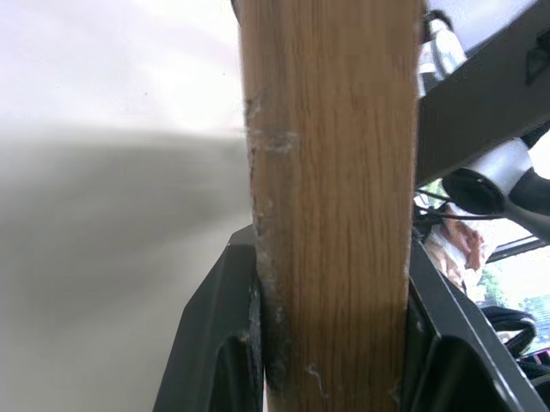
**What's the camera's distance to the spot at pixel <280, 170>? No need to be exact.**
6 cm.

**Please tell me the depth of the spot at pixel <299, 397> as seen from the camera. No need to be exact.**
7 cm.

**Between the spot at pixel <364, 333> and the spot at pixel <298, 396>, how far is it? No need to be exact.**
2 cm.

